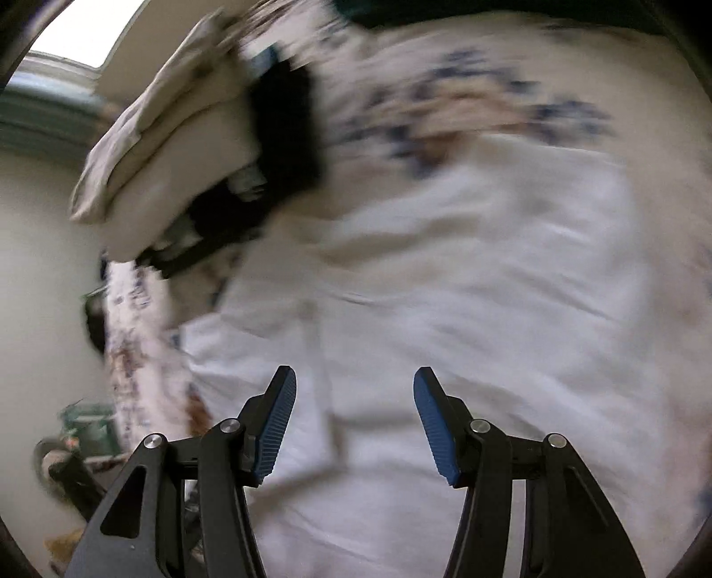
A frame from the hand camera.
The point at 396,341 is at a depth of 19 centimeters.
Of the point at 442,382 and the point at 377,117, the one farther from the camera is the point at 377,117.
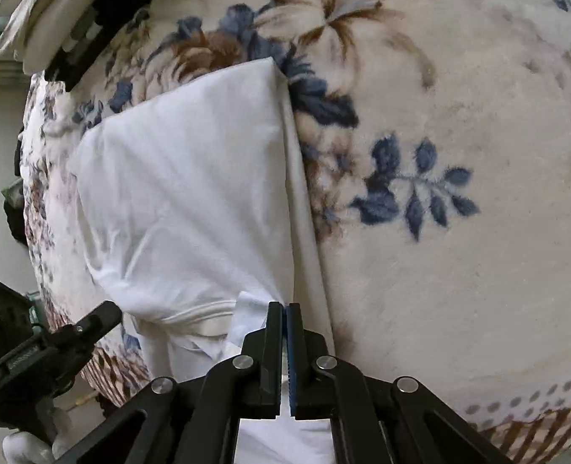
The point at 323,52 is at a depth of 15 centimeters.
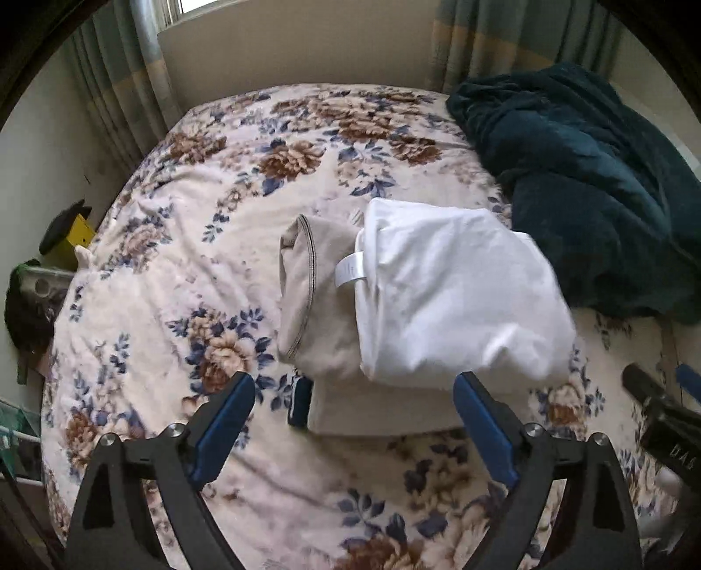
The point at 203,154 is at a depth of 55 centimeters.
